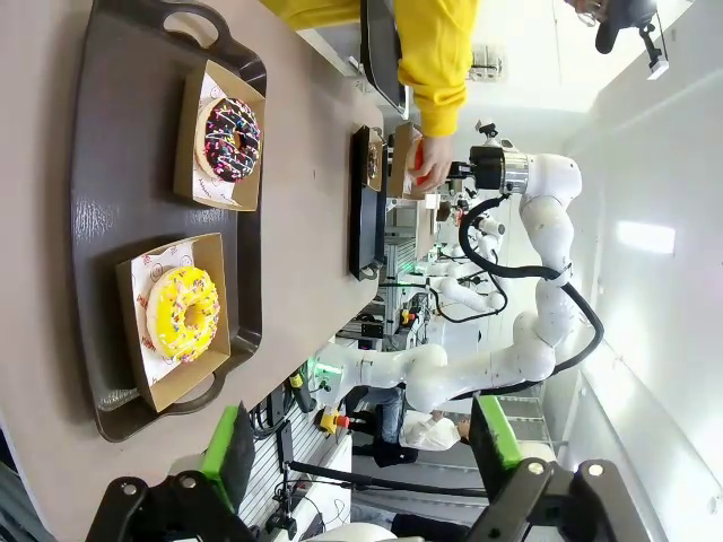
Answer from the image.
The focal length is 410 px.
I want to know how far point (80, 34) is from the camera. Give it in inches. about 9.1 inches
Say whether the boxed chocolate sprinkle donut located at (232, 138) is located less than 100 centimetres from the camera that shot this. yep
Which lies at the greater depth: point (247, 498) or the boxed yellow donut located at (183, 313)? point (247, 498)
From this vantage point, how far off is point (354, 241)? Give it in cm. about 98.7 centimetres
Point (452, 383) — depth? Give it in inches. about 43.0 inches
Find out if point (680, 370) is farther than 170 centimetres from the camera yep
